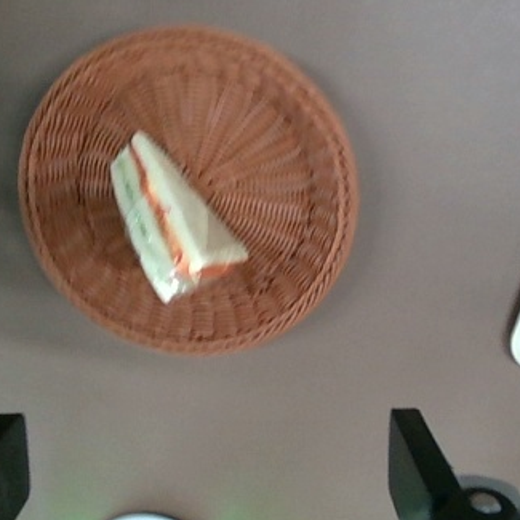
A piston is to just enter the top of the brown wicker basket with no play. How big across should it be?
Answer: ~10.8 in
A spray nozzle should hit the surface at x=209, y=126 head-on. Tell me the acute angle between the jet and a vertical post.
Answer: ~2°
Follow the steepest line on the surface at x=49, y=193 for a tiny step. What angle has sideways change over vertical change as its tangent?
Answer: ~29°
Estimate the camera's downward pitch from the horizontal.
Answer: ~68°
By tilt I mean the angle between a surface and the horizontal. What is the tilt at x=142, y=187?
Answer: ~45°
